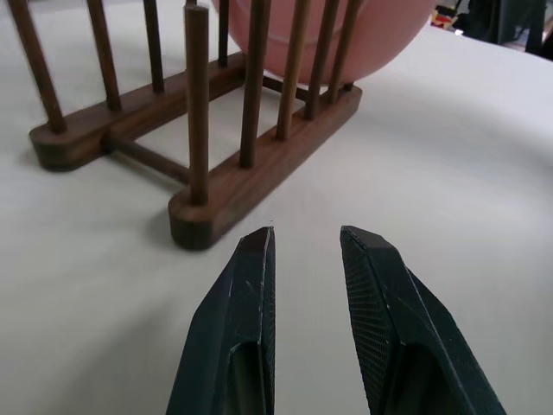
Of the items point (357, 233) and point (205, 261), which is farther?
point (205, 261)

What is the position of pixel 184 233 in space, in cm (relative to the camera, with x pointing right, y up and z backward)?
(-4.2, -1.1, -15.5)

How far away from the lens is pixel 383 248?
7.9 centimetres

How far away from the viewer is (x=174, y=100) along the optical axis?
9.57 inches

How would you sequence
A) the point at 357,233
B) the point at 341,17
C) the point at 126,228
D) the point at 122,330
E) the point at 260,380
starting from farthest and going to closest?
the point at 341,17
the point at 126,228
the point at 122,330
the point at 357,233
the point at 260,380

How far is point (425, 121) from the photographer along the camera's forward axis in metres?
0.30

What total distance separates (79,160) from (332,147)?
164 mm

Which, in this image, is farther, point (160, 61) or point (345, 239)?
point (160, 61)

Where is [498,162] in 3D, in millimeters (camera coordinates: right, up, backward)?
(173, 36, -262)

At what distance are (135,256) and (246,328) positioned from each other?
0.352 ft

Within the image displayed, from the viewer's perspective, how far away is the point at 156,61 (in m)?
0.23

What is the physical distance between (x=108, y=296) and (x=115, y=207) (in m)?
0.05

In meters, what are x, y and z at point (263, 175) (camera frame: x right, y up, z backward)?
(-0.007, 0.018, -0.187)

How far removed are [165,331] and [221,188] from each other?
0.07 m

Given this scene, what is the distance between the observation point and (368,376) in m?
0.07

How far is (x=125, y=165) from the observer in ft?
0.66

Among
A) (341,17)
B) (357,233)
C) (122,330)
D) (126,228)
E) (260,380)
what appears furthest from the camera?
(341,17)

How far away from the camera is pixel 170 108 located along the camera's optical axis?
0.24 metres

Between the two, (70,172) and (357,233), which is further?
(70,172)

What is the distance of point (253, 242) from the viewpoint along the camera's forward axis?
87 mm

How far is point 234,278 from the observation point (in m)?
0.07

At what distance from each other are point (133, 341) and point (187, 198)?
0.218 ft

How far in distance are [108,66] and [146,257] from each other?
126 mm
